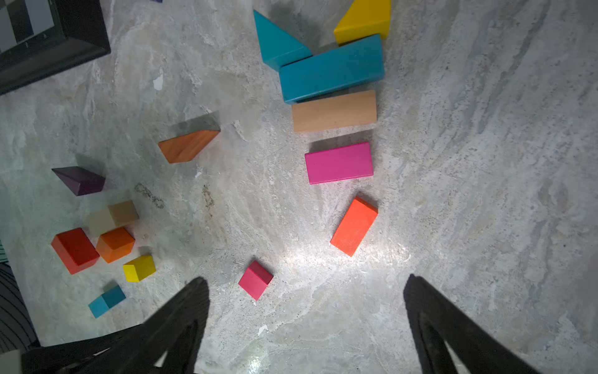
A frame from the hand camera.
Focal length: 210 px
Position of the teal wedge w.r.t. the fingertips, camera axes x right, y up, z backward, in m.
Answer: (-0.023, 0.162, -0.083)
